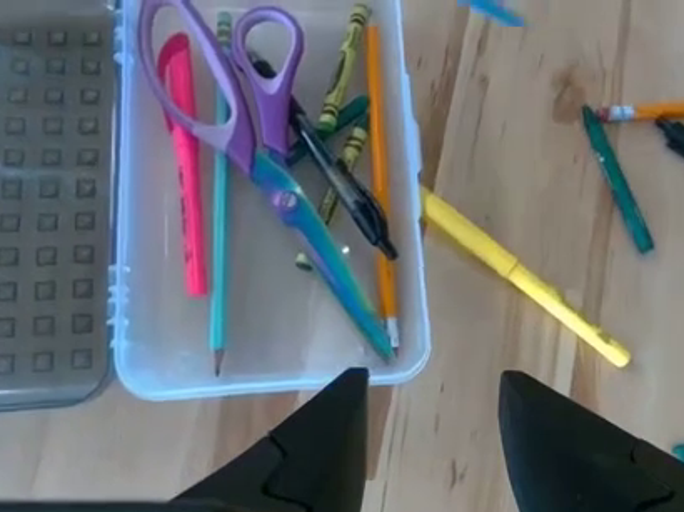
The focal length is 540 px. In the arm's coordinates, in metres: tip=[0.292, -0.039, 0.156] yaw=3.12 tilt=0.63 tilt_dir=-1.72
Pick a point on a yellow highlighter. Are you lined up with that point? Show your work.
Yellow highlighter: pixel (447, 219)
Where the gripper would land, going straight down: (387, 431)
Error right in the image ≈ 0.028 m
Error up in the image ≈ 0.103 m
Image right, in the arm's axes = (cos(yaw), sin(yaw)) = (cos(3.12), sin(3.12)) = (-1.000, 0.022)
Image up, in the arm's axes = (-sin(yaw), cos(yaw)) = (-0.022, -1.000)
Move = error right × image right + error up × image up = 0.028 × (-1.000, 0.022) + 0.103 × (-0.022, -1.000) = (-0.030, -0.102) m
New position = tip + move = (0.292, -0.039) + (-0.030, -0.102) = (0.262, -0.141) m
Distance to move = √((-0.030)² + (-0.102)²) = 0.106 m
Lined up (within 0.02 m)? 0.106 ≥ 0.02, so no
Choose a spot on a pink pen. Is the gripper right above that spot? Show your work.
Pink pen: pixel (174, 60)
Where the gripper would land, going straight down: (387, 431)
Error right in the image ≈ -0.109 m
Error up in the image ≈ 0.177 m
Image right, in the arm's axes = (cos(yaw), sin(yaw)) = (cos(3.12), sin(3.12)) = (-1.000, 0.022)
Image up, in the arm's axes = (-sin(yaw), cos(yaw)) = (-0.022, -1.000)
Move = error right × image right + error up × image up = -0.109 × (-1.000, 0.022) + 0.177 × (-0.022, -1.000) = (0.105, -0.179) m
New position = tip + move = (0.292, -0.039) + (0.105, -0.179) = (0.397, -0.218) m
Distance to move = √(0.105² + (-0.179)²) = 0.208 m
Lined up (within 0.02 m)? 0.208 ≥ 0.02, so no
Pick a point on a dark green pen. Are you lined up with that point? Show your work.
Dark green pen: pixel (596, 134)
Where the gripper would land, going straight down: (387, 431)
Error right in the image ≈ 0.113 m
Error up in the image ≈ 0.157 m
Image right, in the arm's axes = (cos(yaw), sin(yaw)) = (cos(3.12), sin(3.12)) = (-1.000, 0.022)
Image up, in the arm's axes = (-sin(yaw), cos(yaw)) = (-0.022, -1.000)
Move = error right × image right + error up × image up = 0.113 × (-1.000, 0.022) + 0.157 × (-0.022, -1.000) = (-0.116, -0.155) m
New position = tip + move = (0.292, -0.039) + (-0.116, -0.155) = (0.176, -0.194) m
Distance to move = √((-0.116)² + (-0.155)²) = 0.194 m
Lined up (within 0.02 m)? 0.194 ≥ 0.02, so no
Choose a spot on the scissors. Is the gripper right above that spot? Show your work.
Scissors: pixel (259, 155)
Where the gripper would land, going straight down: (387, 431)
Error right in the image ≈ -0.065 m
Error up in the image ≈ 0.127 m
Image right, in the arm's axes = (cos(yaw), sin(yaw)) = (cos(3.12), sin(3.12)) = (-1.000, 0.022)
Image up, in the arm's axes = (-sin(yaw), cos(yaw)) = (-0.022, -1.000)
Move = error right × image right + error up × image up = -0.065 × (-1.000, 0.022) + 0.127 × (-0.022, -1.000) = (0.062, -0.128) m
New position = tip + move = (0.292, -0.039) + (0.062, -0.128) = (0.354, -0.167) m
Distance to move = √(0.062² + (-0.128)²) = 0.142 m
Lined up (within 0.02 m)? 0.142 ≥ 0.02, so no
